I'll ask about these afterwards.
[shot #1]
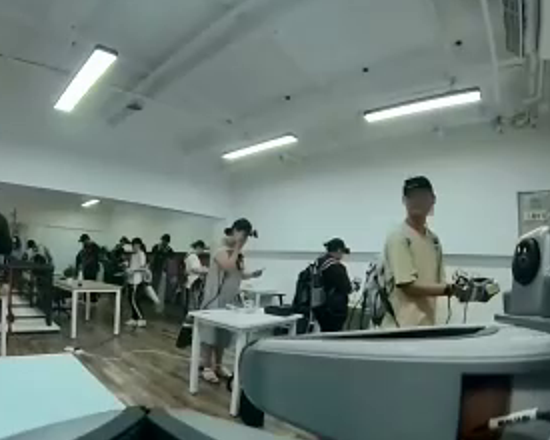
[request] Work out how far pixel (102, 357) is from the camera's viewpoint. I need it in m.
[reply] 2.70
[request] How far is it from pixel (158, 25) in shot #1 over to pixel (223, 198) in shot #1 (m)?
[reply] 3.82
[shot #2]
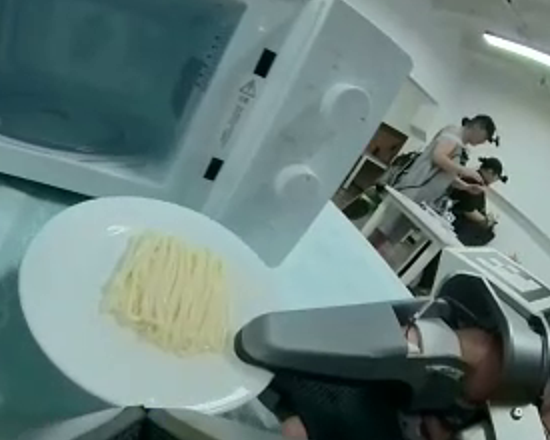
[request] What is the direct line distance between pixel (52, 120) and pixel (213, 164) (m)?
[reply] 0.20
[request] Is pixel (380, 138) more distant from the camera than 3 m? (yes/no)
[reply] yes
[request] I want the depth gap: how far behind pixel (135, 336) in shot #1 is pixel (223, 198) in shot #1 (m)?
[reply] 2.47
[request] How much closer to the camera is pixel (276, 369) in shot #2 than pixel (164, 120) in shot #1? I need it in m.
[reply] 4.41
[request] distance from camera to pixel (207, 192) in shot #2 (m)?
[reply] 0.29
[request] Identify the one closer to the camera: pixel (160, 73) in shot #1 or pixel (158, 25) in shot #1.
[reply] pixel (158, 25) in shot #1
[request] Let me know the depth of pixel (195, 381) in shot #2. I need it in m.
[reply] 0.12
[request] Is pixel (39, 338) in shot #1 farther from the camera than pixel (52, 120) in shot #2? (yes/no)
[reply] yes
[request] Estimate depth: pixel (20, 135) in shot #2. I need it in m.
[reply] 0.21
